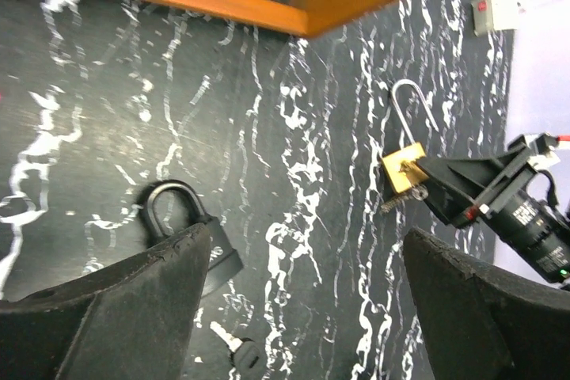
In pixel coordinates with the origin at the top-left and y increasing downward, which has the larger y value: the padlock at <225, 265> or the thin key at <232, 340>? the thin key
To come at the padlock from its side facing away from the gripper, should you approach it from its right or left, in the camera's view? left
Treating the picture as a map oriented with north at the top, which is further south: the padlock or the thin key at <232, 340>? the thin key
